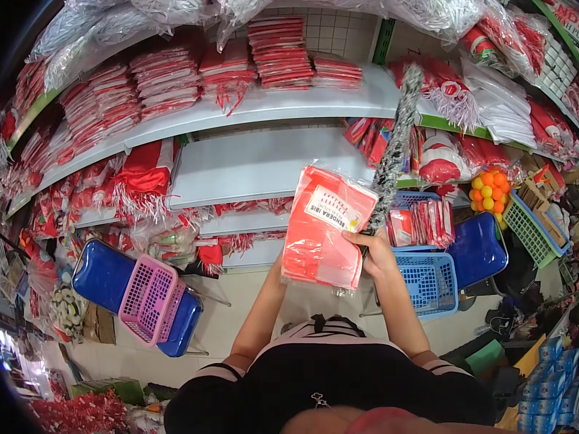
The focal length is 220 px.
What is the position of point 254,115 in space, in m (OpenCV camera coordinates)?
(-0.092, -0.256, 0.516)

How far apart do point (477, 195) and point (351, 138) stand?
69.3 centimetres

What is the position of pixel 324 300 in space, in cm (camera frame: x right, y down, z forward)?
(22.2, 54.6, 136.8)

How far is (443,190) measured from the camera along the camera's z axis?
3.304 ft

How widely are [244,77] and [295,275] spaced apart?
49.9 cm

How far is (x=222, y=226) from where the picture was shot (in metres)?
1.16

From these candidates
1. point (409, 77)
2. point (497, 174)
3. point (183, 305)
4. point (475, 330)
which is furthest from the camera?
point (475, 330)

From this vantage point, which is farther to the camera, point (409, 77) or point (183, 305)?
point (183, 305)

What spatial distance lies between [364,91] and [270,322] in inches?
25.86

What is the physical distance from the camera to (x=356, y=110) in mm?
527

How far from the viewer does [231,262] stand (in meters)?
1.44

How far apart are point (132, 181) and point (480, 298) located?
2238mm

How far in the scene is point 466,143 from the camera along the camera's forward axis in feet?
2.49

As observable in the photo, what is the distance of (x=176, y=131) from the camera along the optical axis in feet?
1.78

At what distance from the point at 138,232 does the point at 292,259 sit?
1.19 metres

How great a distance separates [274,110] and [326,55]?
32.6 centimetres

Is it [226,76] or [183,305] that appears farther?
[183,305]

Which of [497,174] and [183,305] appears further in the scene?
[183,305]

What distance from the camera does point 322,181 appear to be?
1.194 feet

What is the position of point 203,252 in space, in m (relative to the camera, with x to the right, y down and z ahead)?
(-0.563, 0.230, 1.356)

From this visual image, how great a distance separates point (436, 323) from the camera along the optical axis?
46.90 inches

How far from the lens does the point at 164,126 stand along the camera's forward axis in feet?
1.71

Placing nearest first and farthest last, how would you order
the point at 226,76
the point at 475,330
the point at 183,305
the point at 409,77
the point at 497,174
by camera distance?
the point at 409,77 < the point at 226,76 < the point at 497,174 < the point at 183,305 < the point at 475,330
